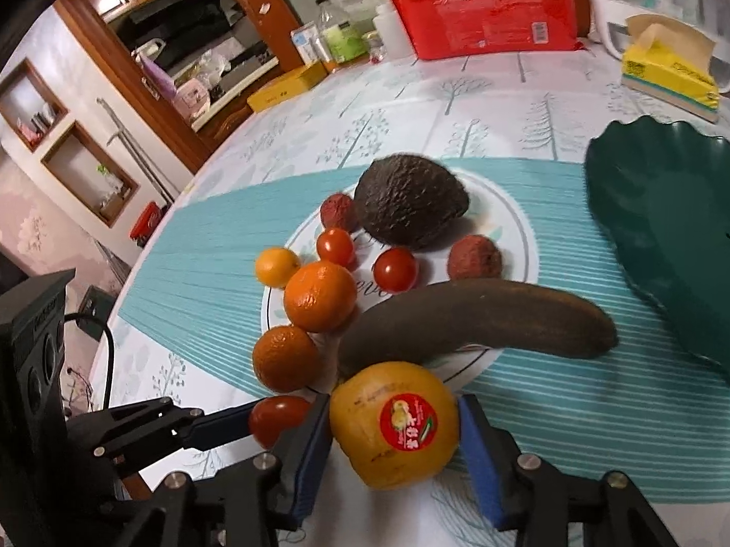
Q1. For this image, determine the depth of the yellow carton near (299, 80). In inches, please.
A1. 19.4 inches.

Q2. will need to grip the red sticker, how wide is it
In inches, please.
A2. 0.8 inches.

Q3. Tell me the distance from the viewpoint to the red sticker. In inches, please.
A3. 3.9 inches.

